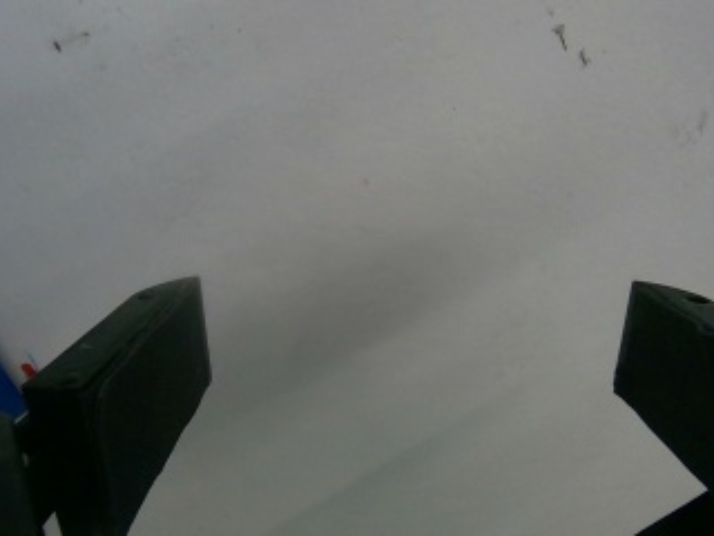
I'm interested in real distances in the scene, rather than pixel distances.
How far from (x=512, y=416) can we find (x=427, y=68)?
113mm

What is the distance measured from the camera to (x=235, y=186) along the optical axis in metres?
0.141

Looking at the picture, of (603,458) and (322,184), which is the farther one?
(603,458)

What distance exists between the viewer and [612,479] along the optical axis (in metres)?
0.165

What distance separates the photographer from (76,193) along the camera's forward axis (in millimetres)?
136

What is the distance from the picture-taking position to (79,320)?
0.140m

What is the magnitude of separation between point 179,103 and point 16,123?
0.144ft

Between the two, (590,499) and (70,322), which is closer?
(70,322)

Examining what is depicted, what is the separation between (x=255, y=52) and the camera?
0.138 metres

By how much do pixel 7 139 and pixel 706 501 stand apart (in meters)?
0.254

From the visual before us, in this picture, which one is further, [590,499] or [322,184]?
[590,499]

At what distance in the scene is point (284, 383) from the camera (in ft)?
0.487

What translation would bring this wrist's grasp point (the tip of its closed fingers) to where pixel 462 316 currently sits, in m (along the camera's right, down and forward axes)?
(0.023, 0.008, 0.039)

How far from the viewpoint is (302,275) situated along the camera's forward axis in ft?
0.478

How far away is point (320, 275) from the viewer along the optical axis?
5.76 inches

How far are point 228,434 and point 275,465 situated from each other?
1.8cm

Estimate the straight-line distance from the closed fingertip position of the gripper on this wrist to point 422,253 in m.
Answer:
0.039

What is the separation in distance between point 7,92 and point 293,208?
0.272 feet

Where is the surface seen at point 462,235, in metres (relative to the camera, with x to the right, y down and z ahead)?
(0.033, -0.010, 0.150)

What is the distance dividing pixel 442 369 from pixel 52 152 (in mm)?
130

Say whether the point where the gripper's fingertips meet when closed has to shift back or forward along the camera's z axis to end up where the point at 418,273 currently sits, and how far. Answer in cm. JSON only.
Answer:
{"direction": "forward", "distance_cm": 3.6}

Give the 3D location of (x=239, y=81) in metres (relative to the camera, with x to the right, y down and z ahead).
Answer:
(-0.033, -0.053, 0.138)

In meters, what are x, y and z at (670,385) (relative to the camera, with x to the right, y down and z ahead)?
(0.053, 0.020, 0.081)

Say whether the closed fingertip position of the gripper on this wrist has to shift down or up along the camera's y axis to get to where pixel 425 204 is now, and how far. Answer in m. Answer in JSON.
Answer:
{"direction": "up", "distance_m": 0.027}

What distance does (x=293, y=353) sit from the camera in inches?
5.82
